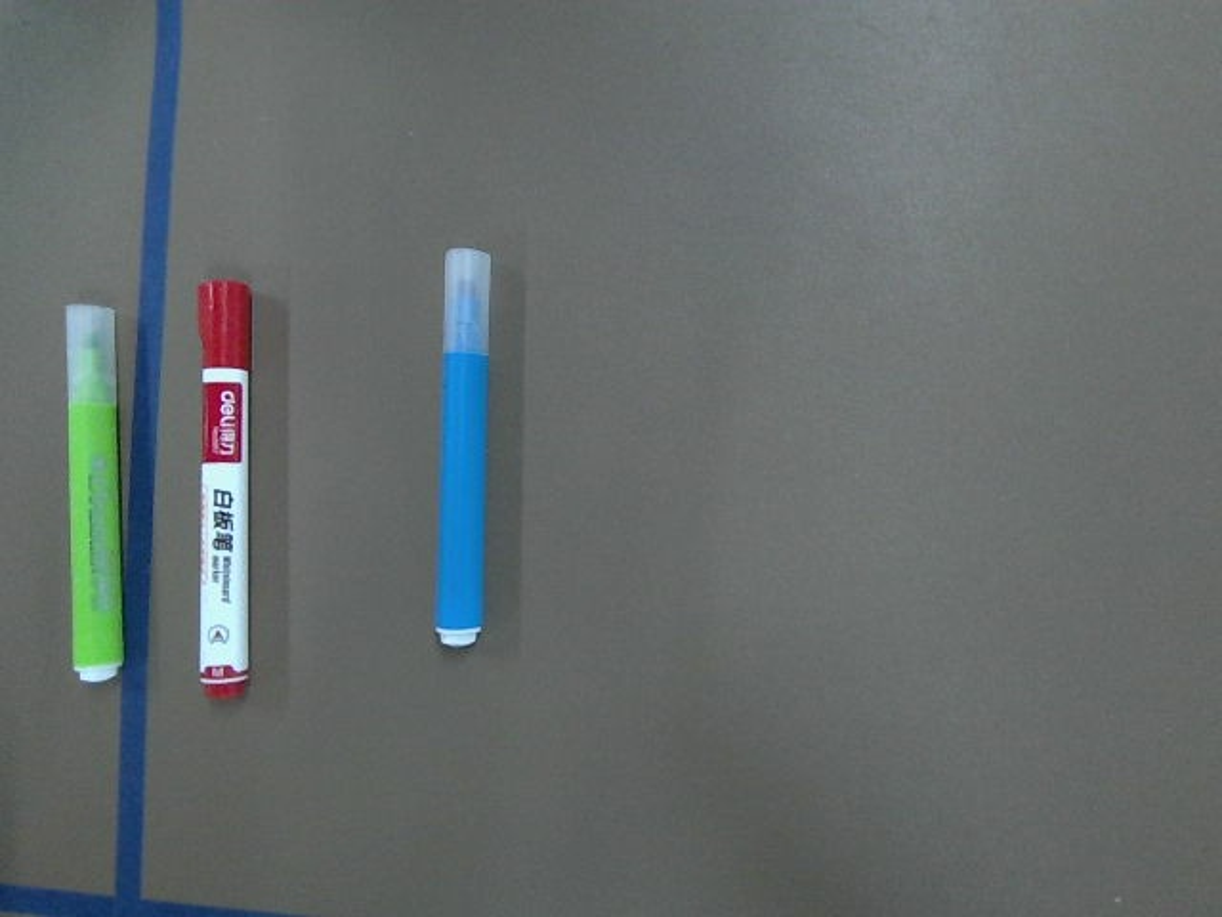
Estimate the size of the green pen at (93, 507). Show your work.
Actual span ≈ 13.3 cm
Edges: (89, 306), (98, 680)
Span in pixels = √((98 - 89)² + (680 - 306)²) = 374 px
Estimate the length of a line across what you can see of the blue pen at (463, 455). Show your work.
Actual span ≈ 13.4 cm
Edges: (458, 646), (469, 249)
Span in pixels = √((469 - 458)² + (646 - 249)²) = 397 px
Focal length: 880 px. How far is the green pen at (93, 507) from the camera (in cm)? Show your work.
Distance = focal length · actual span / span in pixels = 880 · 13.3 / 374 = 31.3 cm
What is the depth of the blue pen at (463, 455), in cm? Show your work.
Distance = focal length · actual span / span in pixels = 880 · 13.4 / 397 = 29.7 cm
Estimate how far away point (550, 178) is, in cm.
30.8
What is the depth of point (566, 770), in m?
0.298
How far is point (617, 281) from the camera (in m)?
0.304
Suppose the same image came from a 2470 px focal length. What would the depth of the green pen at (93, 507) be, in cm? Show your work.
Distance = focal length · actual span / span in pixels = 2470 · 13.3 / 374 = 87.8 cm
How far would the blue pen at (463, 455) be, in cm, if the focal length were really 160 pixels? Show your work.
Distance = focal length · actual span / span in pixels = 160 · 13.4 / 397 = 5.4 cm
